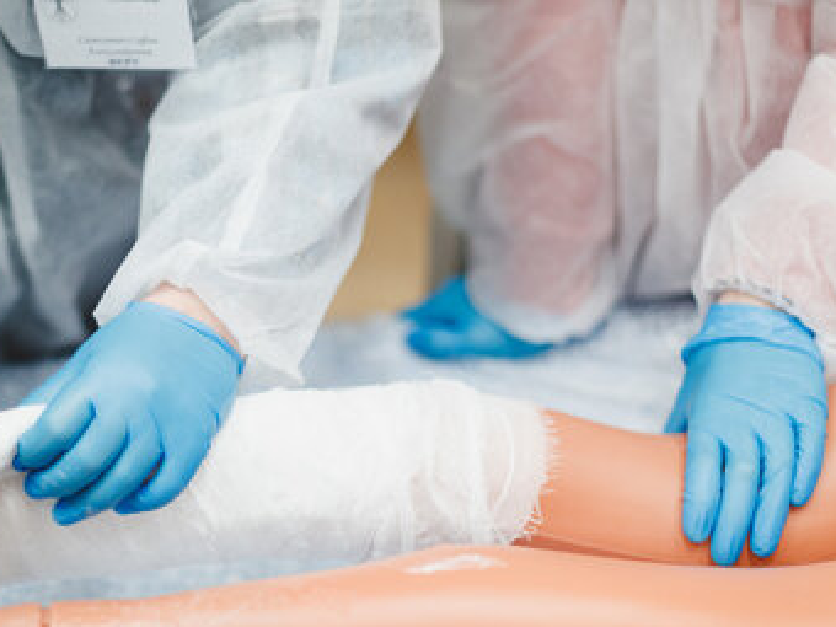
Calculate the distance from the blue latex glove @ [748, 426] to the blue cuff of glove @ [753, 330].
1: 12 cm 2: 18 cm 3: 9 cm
3: 9 cm
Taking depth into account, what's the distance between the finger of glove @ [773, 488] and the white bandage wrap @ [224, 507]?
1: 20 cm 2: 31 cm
2: 31 cm
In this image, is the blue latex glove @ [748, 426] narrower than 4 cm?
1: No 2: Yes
1: No
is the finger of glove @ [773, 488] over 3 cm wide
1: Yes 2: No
2: No
